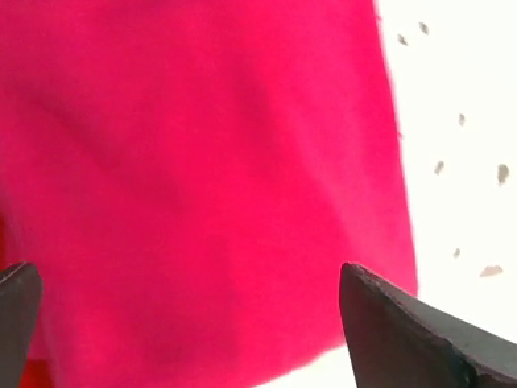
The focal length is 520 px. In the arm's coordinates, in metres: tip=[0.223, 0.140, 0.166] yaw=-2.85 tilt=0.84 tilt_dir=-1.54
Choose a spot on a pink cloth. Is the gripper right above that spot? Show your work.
Pink cloth: at (185, 132)
Going straight down, the gripper lands at: (138, 234)
Offset right in the image ≈ 0.023 m
Offset up in the image ≈ 0.048 m
Image right, in the arm's axes = (cos(yaw), sin(yaw)) = (cos(-2.85), sin(-2.85)) = (-0.958, -0.287)
Image up, in the arm's axes = (-sin(yaw), cos(yaw)) = (0.287, -0.958)
Move = offset right · image right + offset up · image up = 0.023 · (-0.958, -0.287) + 0.048 · (0.287, -0.958) = (-0.008, -0.053) m
Target = tip + move = (0.223, 0.140) + (-0.008, -0.053) = (0.215, 0.087) m
Distance to move = √((-0.008)² + (-0.053)²) = 0.054 m
Lined up (within 0.02 m)? 0.054 ≥ 0.02, so no
